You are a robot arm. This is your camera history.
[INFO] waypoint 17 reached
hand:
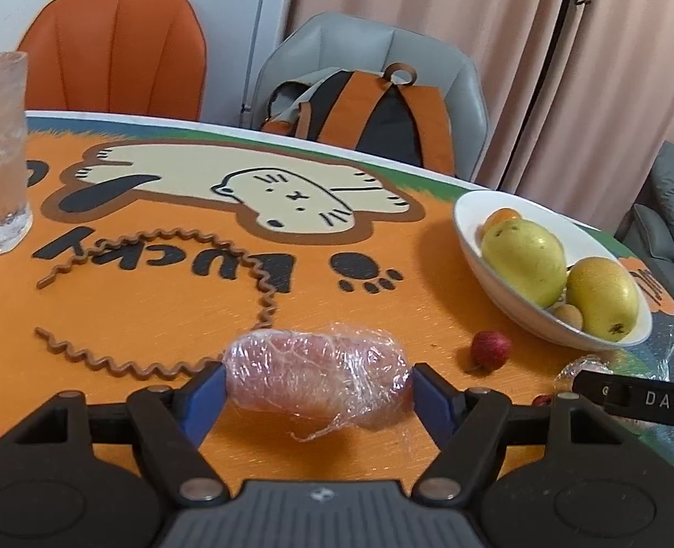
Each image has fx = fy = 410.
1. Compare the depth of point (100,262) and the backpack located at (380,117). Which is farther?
the backpack located at (380,117)
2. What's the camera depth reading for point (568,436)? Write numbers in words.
seven centimetres
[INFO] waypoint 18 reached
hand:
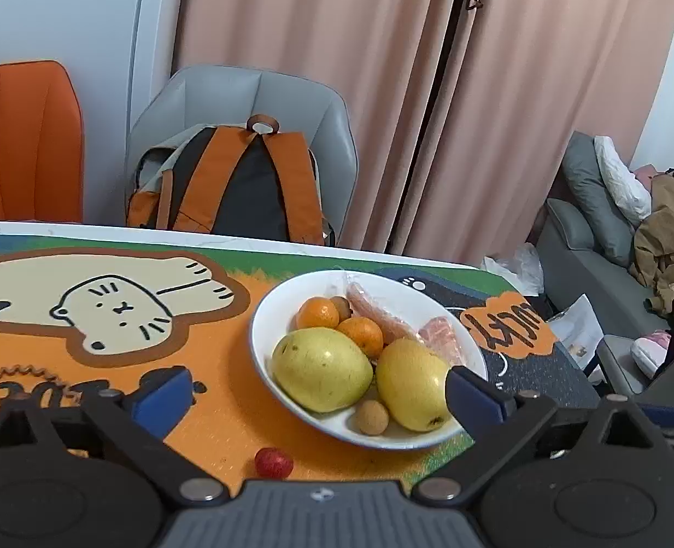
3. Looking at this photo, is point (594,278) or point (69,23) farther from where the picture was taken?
point (594,278)
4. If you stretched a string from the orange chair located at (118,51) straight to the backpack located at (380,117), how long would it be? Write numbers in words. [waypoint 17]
sixty-five centimetres
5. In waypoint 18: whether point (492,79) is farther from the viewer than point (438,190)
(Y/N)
N
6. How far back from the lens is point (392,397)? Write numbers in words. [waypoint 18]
twenty-nine centimetres
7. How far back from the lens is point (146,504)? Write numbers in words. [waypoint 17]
five centimetres
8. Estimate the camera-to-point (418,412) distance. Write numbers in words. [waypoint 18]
twenty-eight centimetres
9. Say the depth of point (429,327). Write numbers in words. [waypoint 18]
thirty-eight centimetres
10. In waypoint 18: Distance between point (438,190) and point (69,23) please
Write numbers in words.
one hundred fifty-three centimetres
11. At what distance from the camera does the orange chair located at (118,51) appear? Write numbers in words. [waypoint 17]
seventy-six centimetres
